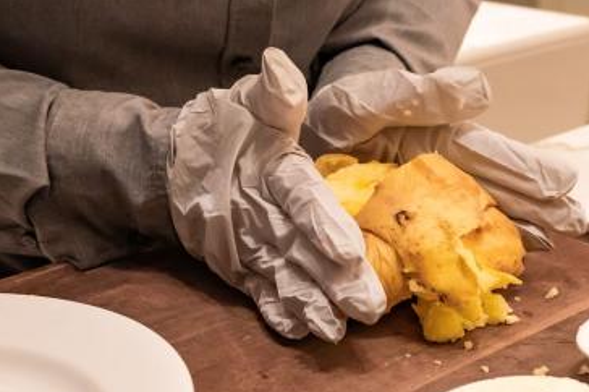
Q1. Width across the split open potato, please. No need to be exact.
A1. 8cm

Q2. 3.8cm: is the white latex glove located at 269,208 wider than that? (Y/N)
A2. Y

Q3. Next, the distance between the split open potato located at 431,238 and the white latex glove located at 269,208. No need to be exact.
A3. 10cm

